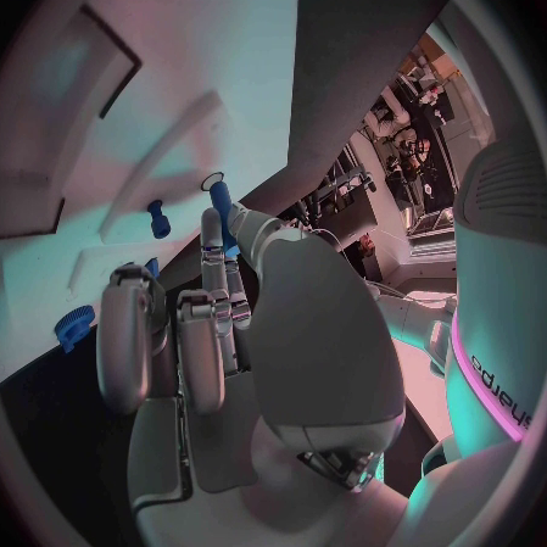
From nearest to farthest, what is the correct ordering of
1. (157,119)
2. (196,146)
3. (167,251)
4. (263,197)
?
(157,119), (196,146), (167,251), (263,197)

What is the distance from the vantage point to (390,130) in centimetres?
158.6

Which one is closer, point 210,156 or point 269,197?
point 210,156

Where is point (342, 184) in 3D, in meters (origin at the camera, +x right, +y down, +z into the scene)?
(0.609, -0.619, 1.280)

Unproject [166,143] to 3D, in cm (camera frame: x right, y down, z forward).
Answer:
(-5.7, -5.6, 6.6)

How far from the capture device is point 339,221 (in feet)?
4.509

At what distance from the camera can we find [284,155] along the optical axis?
0.185 m

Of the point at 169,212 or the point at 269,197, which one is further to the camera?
the point at 269,197

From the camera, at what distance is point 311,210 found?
0.714 meters

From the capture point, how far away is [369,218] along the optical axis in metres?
1.332

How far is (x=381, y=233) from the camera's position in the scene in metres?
2.754

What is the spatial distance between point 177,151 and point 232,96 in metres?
0.040

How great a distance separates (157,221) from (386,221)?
3.556 metres

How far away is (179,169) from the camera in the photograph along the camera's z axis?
0.088 metres

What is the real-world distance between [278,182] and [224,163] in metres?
0.179

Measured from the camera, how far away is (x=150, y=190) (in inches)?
3.22

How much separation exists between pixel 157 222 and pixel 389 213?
3595mm

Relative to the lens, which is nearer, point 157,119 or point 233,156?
point 157,119

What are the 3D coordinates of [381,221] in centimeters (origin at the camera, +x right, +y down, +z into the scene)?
(209.8, -80.6, 271.6)

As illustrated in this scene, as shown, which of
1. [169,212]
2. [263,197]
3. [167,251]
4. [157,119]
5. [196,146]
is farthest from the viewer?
[263,197]

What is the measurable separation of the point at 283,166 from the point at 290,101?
0.116 metres

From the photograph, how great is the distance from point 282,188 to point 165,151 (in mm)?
286

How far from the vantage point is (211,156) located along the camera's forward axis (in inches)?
3.92
